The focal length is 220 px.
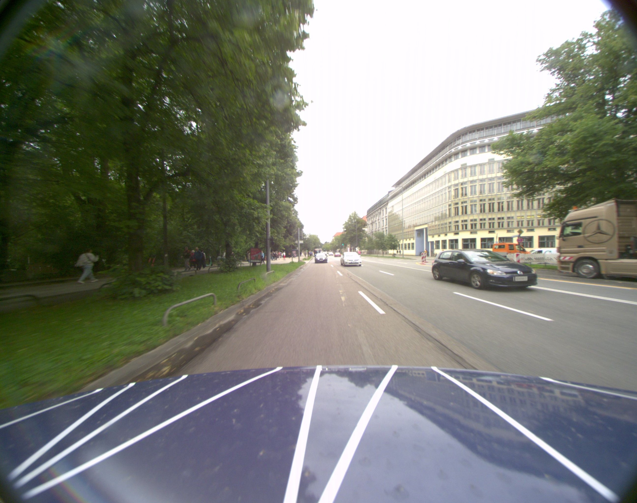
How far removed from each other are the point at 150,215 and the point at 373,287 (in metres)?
8.80

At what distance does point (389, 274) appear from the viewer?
15.3 m

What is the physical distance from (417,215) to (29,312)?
6216 cm

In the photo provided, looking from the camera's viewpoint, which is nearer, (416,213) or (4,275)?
(4,275)

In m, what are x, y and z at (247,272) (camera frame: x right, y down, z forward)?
(-4.87, 1.26, 15.10)

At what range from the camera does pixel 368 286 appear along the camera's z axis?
407 inches

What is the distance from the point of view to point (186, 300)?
6.86 meters

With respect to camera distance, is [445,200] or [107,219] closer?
[107,219]

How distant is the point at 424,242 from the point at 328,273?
49.2 metres

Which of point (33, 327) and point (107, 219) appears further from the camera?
point (107, 219)

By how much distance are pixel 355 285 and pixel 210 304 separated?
6.87 m

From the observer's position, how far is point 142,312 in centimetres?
565

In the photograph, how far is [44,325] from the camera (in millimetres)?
4745

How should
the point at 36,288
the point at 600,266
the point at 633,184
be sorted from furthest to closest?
the point at 633,184 > the point at 600,266 > the point at 36,288

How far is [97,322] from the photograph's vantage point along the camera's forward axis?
16.3ft

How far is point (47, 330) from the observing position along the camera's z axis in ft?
14.7

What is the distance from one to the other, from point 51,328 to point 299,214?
75376mm

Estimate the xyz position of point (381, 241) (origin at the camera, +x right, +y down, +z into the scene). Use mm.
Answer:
(16479, -3409, 60114)

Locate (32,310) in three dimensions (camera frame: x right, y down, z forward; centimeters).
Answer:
(-708, 140, 552)

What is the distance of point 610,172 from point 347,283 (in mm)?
17478

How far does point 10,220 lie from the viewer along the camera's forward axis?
1093 cm

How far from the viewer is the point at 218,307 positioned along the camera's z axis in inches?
247

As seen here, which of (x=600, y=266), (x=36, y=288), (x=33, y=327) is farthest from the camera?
(x=600, y=266)
